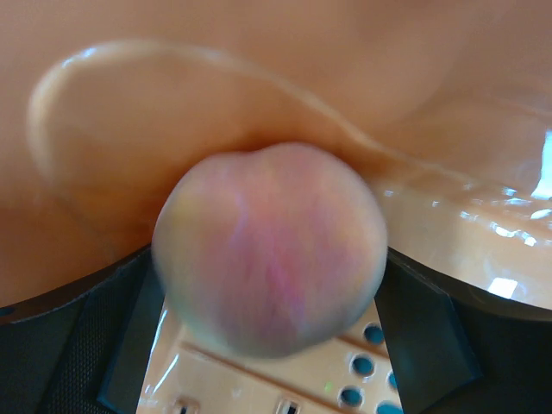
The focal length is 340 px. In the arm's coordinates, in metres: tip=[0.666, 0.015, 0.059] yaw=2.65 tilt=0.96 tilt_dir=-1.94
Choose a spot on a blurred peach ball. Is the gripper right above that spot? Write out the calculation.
Blurred peach ball: pixel (272, 260)
Going straight down, the gripper lands at: (269, 250)
Offset right in the picture ≈ 0.008 m
Offset up in the picture ≈ 0.000 m
Picture right, in the arm's axes = (cos(yaw), sin(yaw)) = (cos(2.65), sin(2.65)) = (-0.882, 0.472)
Picture up, in the arm's axes = (-sin(yaw), cos(yaw)) = (-0.472, -0.882)
Move = offset right · picture right + offset up · picture up = 0.008 · (-0.882, 0.472) + 0.000 · (-0.472, -0.882) = (-0.007, 0.004) m
New position = tip + move = (0.666, 0.015) + (-0.007, 0.004) = (0.659, 0.019) m
Length of the move = √((-0.007)² + 0.004²) = 0.008 m
Lined up (within 0.02 m)? 0.008 < 0.02, so yes
